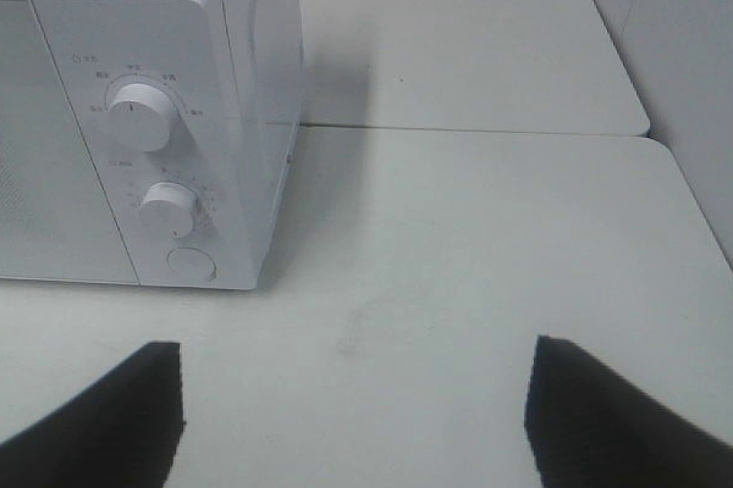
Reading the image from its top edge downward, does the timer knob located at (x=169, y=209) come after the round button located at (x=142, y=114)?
yes
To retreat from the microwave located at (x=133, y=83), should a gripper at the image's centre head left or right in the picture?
right
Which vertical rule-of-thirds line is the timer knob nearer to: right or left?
left
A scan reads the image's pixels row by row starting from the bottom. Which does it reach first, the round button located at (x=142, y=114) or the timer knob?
the timer knob
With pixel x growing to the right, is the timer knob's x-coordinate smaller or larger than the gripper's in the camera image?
smaller
